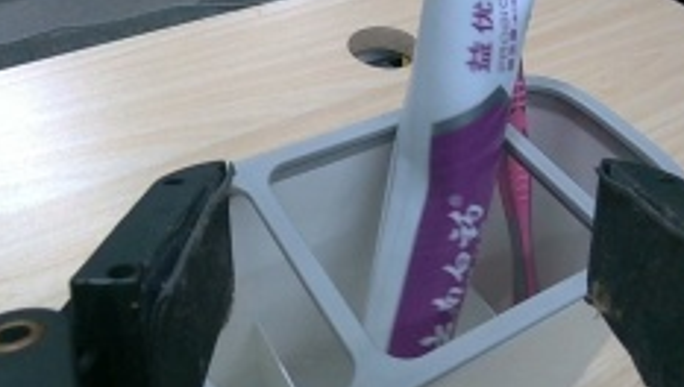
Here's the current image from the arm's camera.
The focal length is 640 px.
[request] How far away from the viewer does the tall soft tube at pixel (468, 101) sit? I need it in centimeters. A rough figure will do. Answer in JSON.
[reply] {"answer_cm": 17}
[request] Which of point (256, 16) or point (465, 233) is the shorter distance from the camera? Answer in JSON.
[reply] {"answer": "point (465, 233)"}
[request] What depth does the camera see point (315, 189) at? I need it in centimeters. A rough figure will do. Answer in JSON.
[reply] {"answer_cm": 19}
